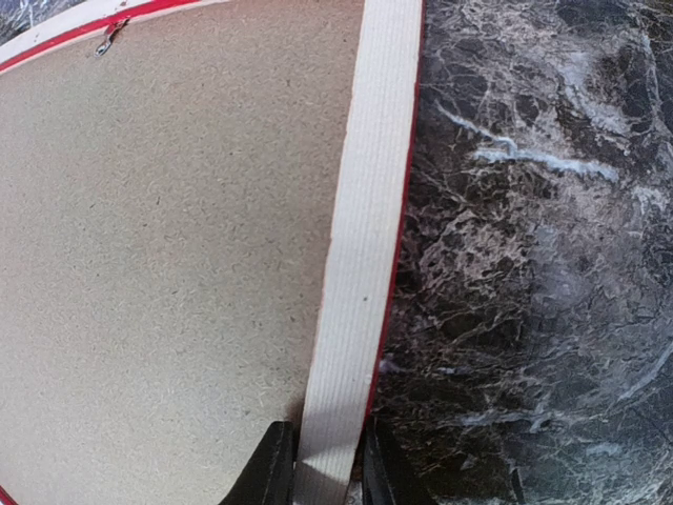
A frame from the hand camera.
**Question:** Under 22 cm from the camera, point x=186, y=218?
**Answer:** Yes.

**Question:** Which is closest to the camera between point x=390, y=71 and point x=73, y=469?
**Answer:** point x=390, y=71

**Question:** Is it point x=478, y=123 or point x=140, y=340 that's farther from the camera?
**Answer:** point x=140, y=340

**Question:** What depth would a depth sensor at the camera report for point x=211, y=378 in cm?
**Answer:** 10.9

**Question:** Depth to point x=309, y=398, please. I need it in cm.
**Answer:** 9.8

